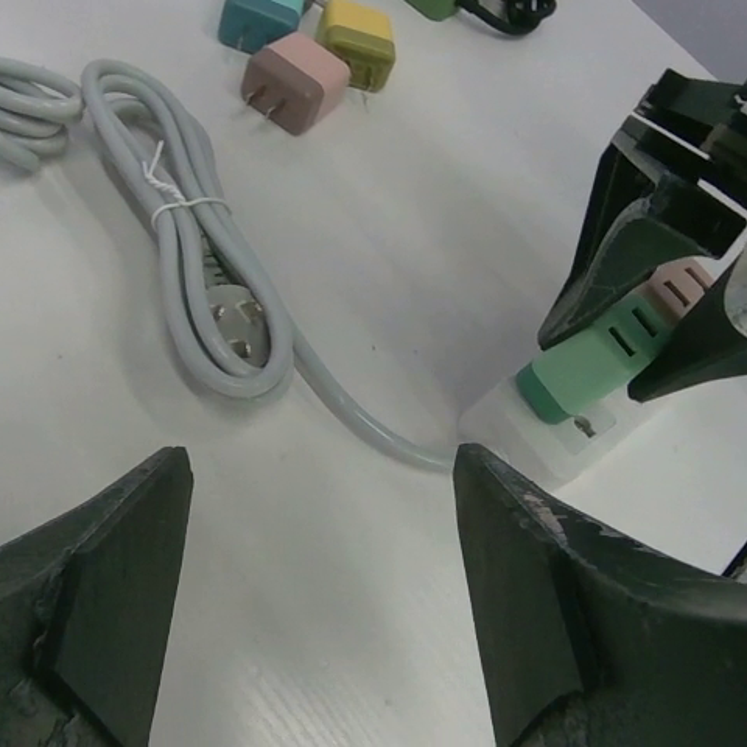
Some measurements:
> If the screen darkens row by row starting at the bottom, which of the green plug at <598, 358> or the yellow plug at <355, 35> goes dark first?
The green plug.
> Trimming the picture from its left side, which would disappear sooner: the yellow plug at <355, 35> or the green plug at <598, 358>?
The yellow plug.
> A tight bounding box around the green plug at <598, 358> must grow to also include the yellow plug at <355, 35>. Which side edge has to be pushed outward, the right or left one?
Left.
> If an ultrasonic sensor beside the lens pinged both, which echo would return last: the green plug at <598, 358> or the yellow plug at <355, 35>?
The yellow plug.
